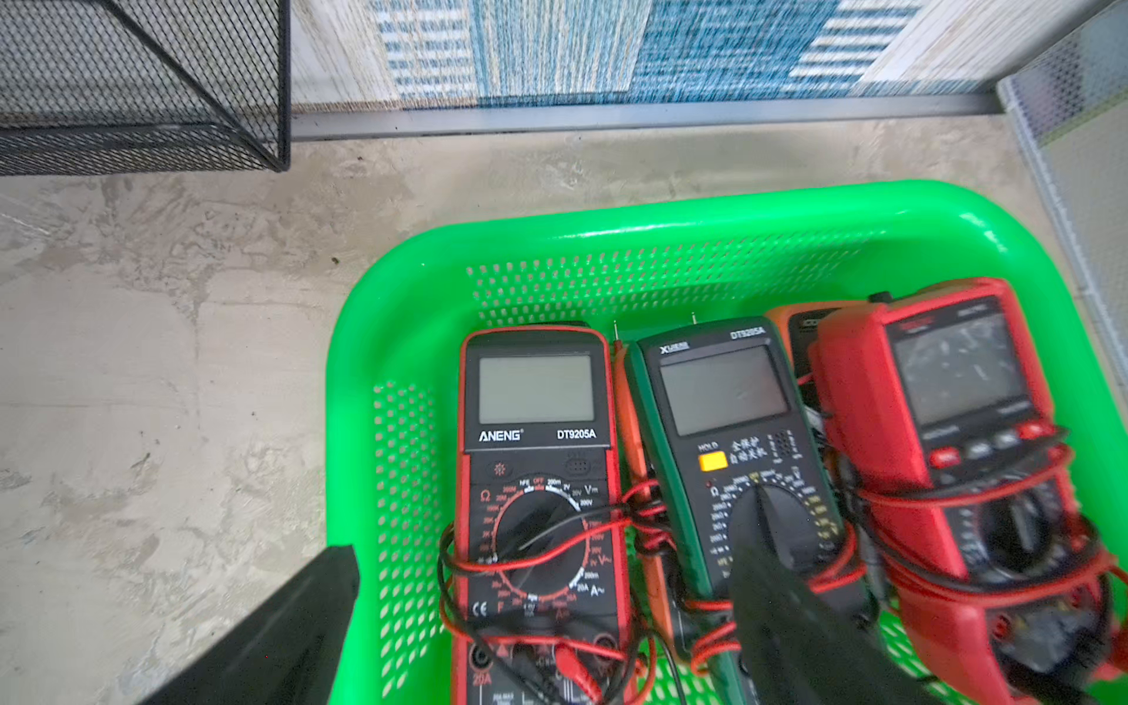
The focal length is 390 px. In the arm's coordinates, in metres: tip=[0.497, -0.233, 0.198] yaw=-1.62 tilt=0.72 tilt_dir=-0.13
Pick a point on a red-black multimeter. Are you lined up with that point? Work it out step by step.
Red-black multimeter: at (536, 456)
Going straight down, the gripper lands at: (531, 505)
Gap right in the picture ≈ 0.002 m
Gap up in the picture ≈ 0.022 m
Picture right, in the arm's axes = (cos(yaw), sin(yaw)) = (cos(-1.62), sin(-1.62)) = (-0.049, -0.999)
Picture up, in the arm's axes = (-sin(yaw), cos(yaw)) = (0.999, -0.049)
Move = gap right * picture right + gap up * picture up = 0.002 * (-0.049, -0.999) + 0.022 * (0.999, -0.049) = (0.022, -0.003) m
New position = tip + move = (0.497, -0.233) + (0.022, -0.003) = (0.519, -0.236) m
Length of the move = sqrt(0.022^2 + (-0.003)^2) = 0.022 m
Lined up (within 0.02 m)? 0.022 >= 0.02, so no
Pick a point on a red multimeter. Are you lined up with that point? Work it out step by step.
Red multimeter: at (953, 398)
Going straight down, the gripper lands at: (531, 505)
Gap right in the picture ≈ 0.179 m
Gap up in the picture ≈ 0.044 m
Picture right, in the arm's axes = (cos(yaw), sin(yaw)) = (cos(-1.62), sin(-1.62)) = (-0.049, -0.999)
Picture up, in the arm's axes = (-sin(yaw), cos(yaw)) = (0.999, -0.049)
Move = gap right * picture right + gap up * picture up = 0.179 * (-0.049, -0.999) + 0.044 * (0.999, -0.049) = (0.035, -0.181) m
New position = tip + move = (0.497, -0.233) + (0.035, -0.181) = (0.532, -0.414) m
Length of the move = sqrt(0.035^2 + (-0.181)^2) = 0.184 m
Lined up (within 0.02 m)? 0.184 >= 0.02, so no
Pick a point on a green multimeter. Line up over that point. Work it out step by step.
Green multimeter: at (727, 427)
Going straight down, the gripper lands at: (531, 505)
Gap right in the picture ≈ 0.096 m
Gap up in the picture ≈ 0.035 m
Picture right, in the arm's axes = (cos(yaw), sin(yaw)) = (cos(-1.62), sin(-1.62)) = (-0.049, -0.999)
Picture up, in the arm's axes = (-sin(yaw), cos(yaw)) = (0.999, -0.049)
Move = gap right * picture right + gap up * picture up = 0.096 * (-0.049, -0.999) + 0.035 * (0.999, -0.049) = (0.030, -0.098) m
New position = tip + move = (0.497, -0.233) + (0.030, -0.098) = (0.527, -0.331) m
Length of the move = sqrt(0.030^2 + (-0.098)^2) = 0.102 m
Lined up already (within 0.02 m)? 0.102 >= 0.02, so no
